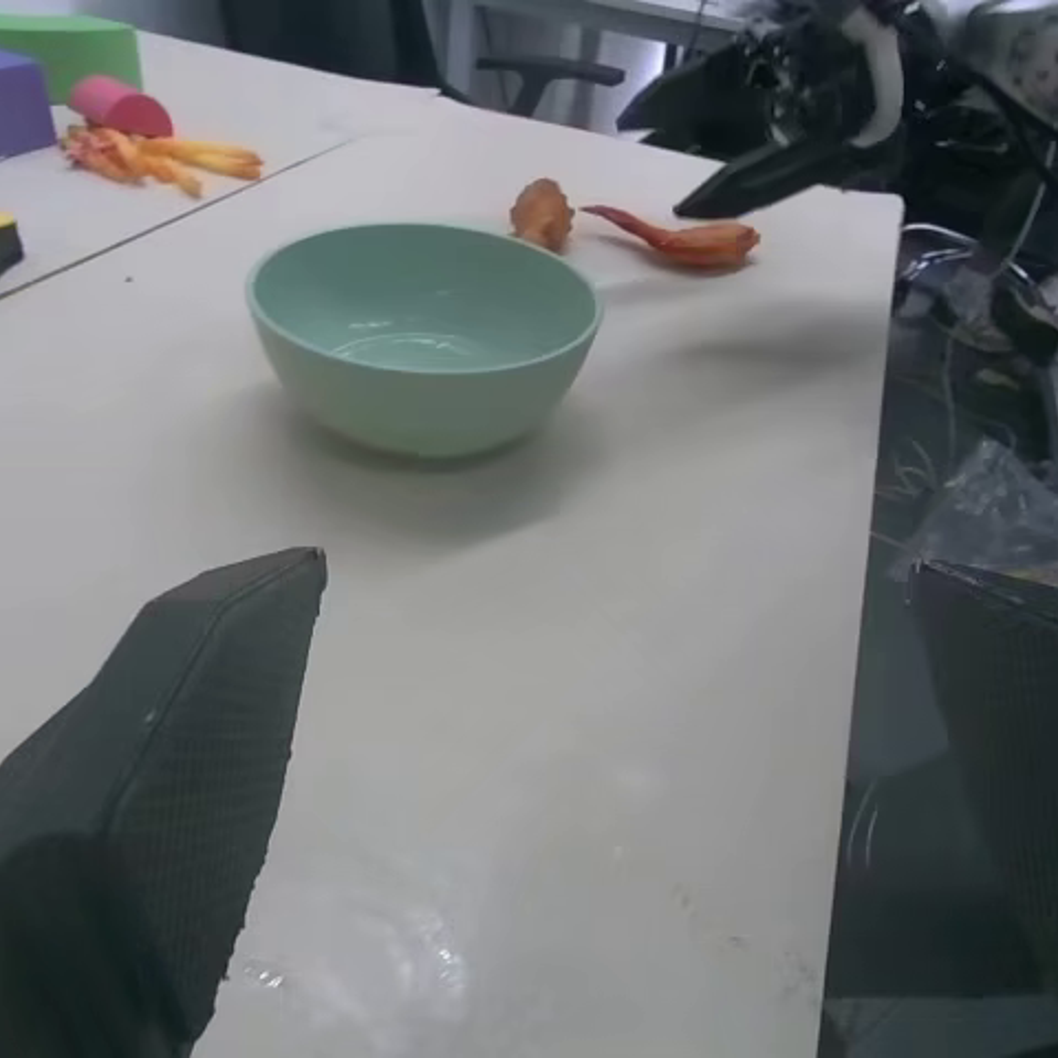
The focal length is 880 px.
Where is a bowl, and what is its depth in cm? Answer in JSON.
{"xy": [424, 340], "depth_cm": 37.1}
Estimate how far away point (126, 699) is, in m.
0.065
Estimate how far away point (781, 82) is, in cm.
39.7
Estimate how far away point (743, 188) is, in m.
0.408
